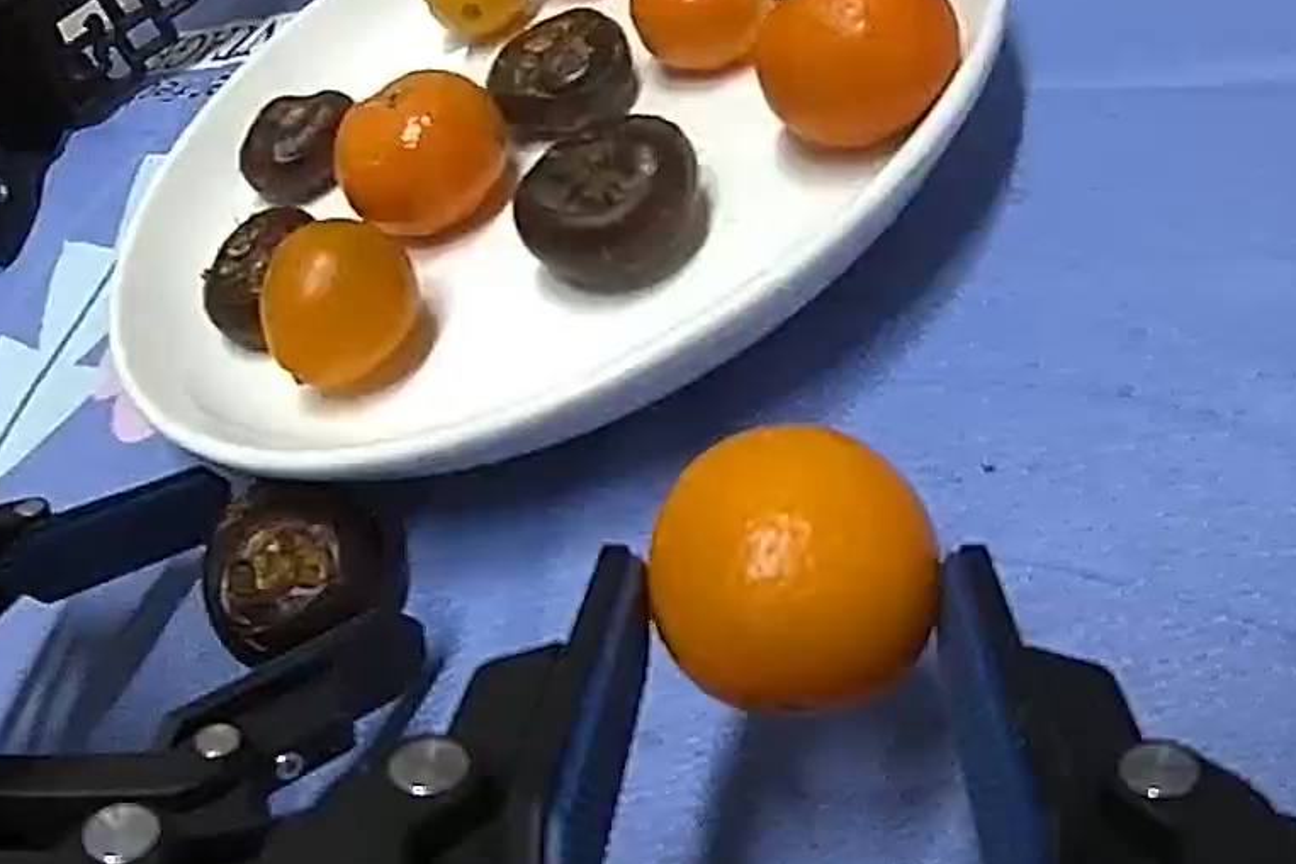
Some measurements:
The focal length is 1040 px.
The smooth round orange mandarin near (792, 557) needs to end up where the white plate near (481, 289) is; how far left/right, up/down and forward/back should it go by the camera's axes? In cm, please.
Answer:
left by 7 cm / up by 3 cm / forward by 13 cm
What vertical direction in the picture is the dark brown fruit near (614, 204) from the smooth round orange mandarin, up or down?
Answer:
up
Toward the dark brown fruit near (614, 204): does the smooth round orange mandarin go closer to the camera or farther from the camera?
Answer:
farther
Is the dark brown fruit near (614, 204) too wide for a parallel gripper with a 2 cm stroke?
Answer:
yes
